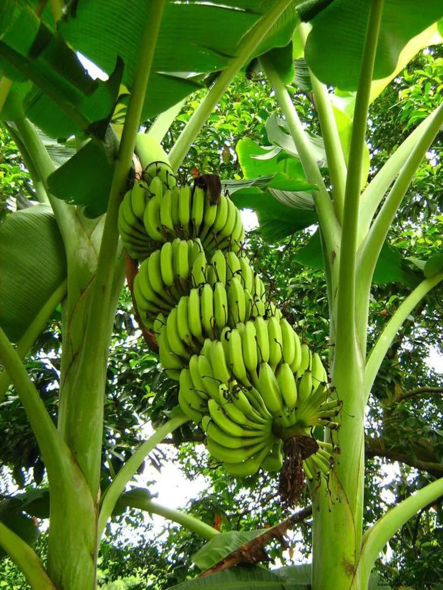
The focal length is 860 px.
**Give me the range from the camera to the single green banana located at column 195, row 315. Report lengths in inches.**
79.2 in

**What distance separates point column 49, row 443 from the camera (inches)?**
82.1 in

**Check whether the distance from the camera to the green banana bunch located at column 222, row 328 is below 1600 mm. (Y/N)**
N

